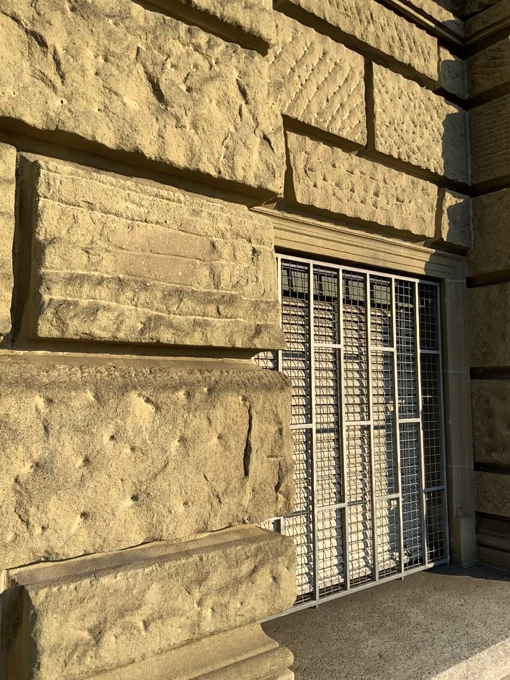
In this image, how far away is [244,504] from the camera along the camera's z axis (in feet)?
5.19

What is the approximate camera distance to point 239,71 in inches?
69.2

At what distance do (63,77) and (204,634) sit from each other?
4.88 feet

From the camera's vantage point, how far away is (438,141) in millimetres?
3094

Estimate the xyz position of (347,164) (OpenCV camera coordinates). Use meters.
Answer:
(0.43, -0.77, 2.58)

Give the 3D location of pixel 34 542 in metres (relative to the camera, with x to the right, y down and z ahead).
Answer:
(-0.48, 0.46, 1.23)

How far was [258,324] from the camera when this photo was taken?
1700 mm

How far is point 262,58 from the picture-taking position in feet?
6.14

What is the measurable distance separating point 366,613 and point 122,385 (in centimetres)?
154

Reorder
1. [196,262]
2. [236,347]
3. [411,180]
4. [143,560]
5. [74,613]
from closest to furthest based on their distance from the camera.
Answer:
[74,613], [143,560], [196,262], [236,347], [411,180]

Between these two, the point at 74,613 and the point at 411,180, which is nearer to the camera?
the point at 74,613

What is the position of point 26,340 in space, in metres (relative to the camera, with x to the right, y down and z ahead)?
(-0.54, 0.02, 1.35)

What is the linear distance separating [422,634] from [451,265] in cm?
187

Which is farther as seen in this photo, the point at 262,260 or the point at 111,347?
the point at 262,260

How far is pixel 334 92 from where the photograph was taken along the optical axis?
2.56 m

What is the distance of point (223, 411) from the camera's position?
1582mm

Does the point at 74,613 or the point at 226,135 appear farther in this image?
the point at 226,135

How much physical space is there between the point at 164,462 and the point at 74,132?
2.82 feet

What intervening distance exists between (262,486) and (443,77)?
258 cm

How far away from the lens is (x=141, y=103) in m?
1.53

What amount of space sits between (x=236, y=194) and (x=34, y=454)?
120 cm

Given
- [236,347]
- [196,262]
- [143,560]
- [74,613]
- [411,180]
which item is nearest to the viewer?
[74,613]

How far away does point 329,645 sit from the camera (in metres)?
2.02
